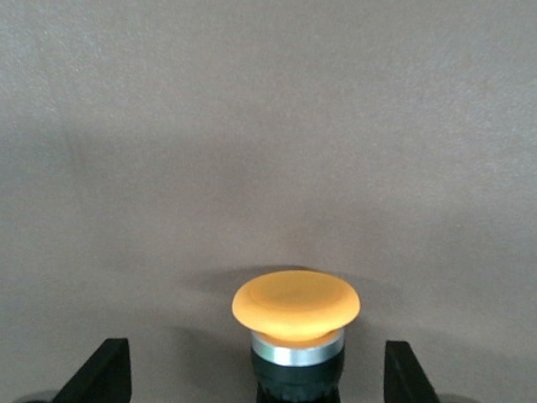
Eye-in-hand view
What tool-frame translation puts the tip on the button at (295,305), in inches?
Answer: 0.5 inches to the right, then 1.3 inches up, then 1.1 inches back.
